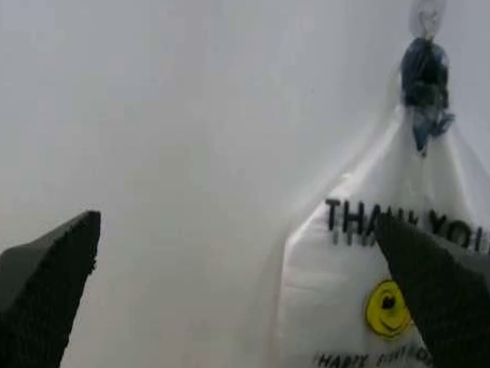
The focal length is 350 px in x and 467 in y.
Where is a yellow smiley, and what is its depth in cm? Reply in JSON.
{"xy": [389, 319], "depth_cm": 45.8}
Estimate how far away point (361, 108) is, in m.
0.446
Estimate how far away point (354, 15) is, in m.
0.426
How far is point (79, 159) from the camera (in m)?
0.439
